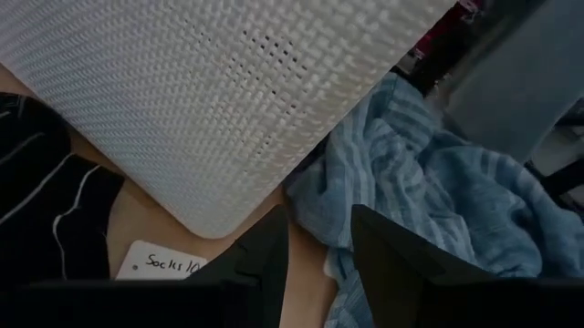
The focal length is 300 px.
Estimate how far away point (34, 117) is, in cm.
18.5
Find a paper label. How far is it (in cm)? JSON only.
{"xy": [161, 264], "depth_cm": 18.4}
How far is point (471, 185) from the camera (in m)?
0.318
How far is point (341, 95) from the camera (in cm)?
10.4
